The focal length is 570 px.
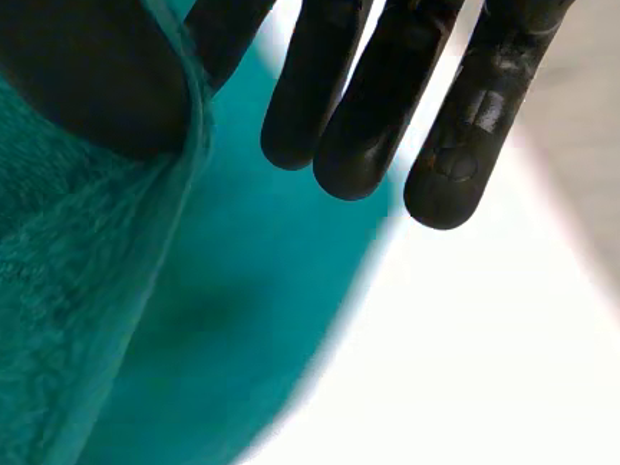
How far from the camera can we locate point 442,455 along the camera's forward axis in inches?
13.52

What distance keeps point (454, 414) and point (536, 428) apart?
102mm

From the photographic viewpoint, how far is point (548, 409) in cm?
45.8

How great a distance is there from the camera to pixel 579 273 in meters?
0.633

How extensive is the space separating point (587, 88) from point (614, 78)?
0.083 feet

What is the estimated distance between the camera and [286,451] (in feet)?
0.864

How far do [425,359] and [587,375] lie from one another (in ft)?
0.822

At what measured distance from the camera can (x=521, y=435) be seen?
414mm

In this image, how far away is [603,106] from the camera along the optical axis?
1.929 feet

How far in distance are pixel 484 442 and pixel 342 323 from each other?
139 mm

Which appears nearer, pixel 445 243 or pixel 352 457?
pixel 352 457

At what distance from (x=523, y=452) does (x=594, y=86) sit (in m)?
0.378

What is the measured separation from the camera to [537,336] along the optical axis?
0.501 metres

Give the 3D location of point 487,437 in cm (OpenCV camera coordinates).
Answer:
(11.6, 13.4, 38.4)

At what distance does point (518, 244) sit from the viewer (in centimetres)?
55.6

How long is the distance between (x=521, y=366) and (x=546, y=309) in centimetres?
10.2

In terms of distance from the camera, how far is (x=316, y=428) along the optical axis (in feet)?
0.925

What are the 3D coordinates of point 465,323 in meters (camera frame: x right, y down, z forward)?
(0.113, 0.066, 0.424)

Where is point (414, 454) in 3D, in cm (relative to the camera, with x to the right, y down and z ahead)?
(5.8, 12.4, 32.5)
